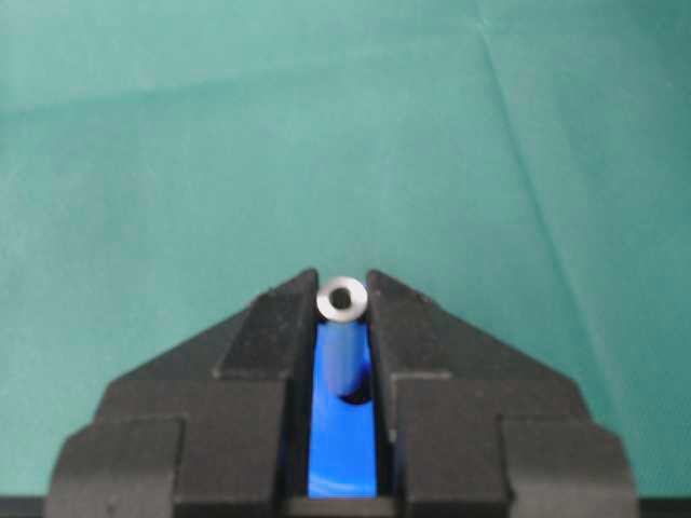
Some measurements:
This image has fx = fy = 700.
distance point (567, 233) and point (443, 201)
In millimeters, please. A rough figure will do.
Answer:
Looks like 48 millimeters.
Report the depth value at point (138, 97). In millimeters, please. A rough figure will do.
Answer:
It's about 303 millimeters away.
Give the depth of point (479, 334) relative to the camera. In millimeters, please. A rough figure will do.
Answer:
Estimated at 112 millimeters.
